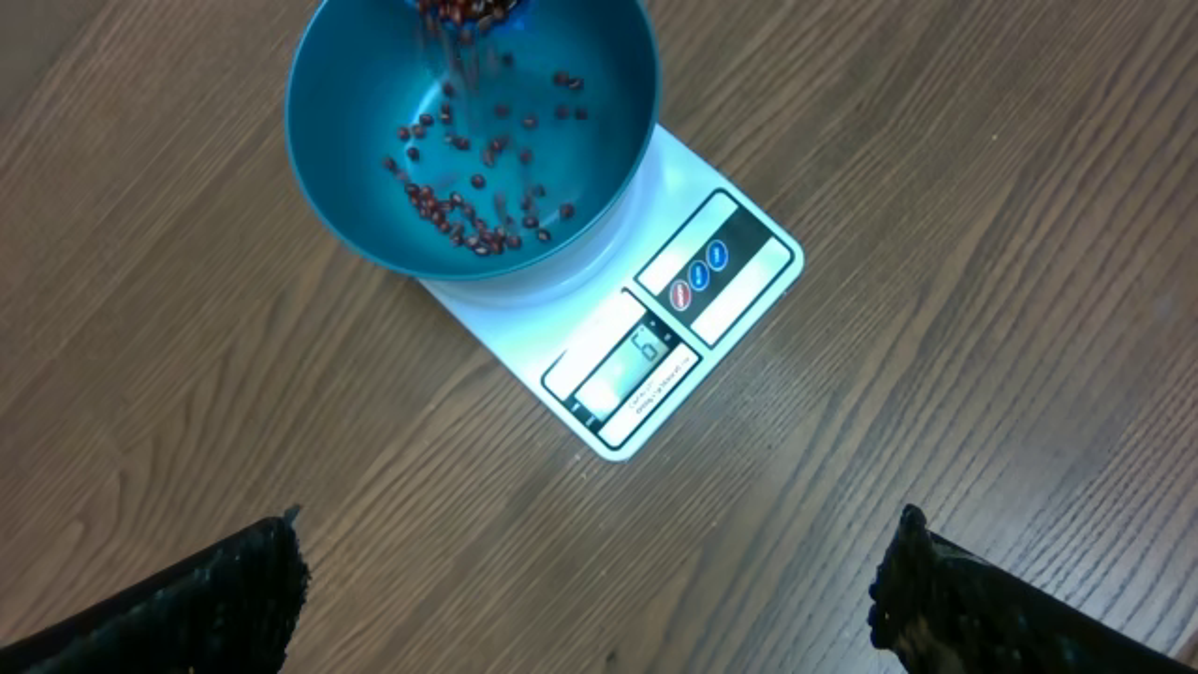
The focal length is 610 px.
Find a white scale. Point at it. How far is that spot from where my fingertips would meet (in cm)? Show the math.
Where the fingertips would meet: at (595, 554), depth: about 9.5 cm
White scale: at (613, 321), depth: about 32.1 cm
Ahead = object depth - fingertip depth = 32.1 - 9.5 = 22.6 cm
Right of the fingertips: about 0.7 cm
Down from the fingertips: about -4.3 cm
Distance = sqrt(ahead^2 + right^2 + down^2) = sqrt(22.6^2 + 0.7^2 + (-4.3)^2) = 23.0 cm
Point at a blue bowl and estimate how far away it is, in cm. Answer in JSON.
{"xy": [371, 66], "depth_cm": 30.6}
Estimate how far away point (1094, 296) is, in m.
0.312
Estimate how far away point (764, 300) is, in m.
0.320
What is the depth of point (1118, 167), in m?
0.320
